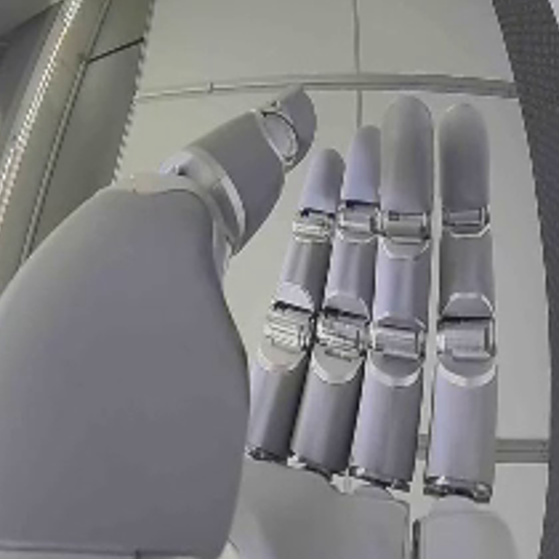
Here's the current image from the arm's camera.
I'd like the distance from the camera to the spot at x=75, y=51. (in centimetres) 178.0
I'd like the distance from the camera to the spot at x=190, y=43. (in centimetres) 128.2
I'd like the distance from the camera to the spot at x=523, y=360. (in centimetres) 85.6
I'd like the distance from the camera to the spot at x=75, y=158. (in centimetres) 162.5
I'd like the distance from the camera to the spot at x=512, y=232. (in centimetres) 92.8
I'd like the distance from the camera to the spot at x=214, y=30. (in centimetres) 127.0
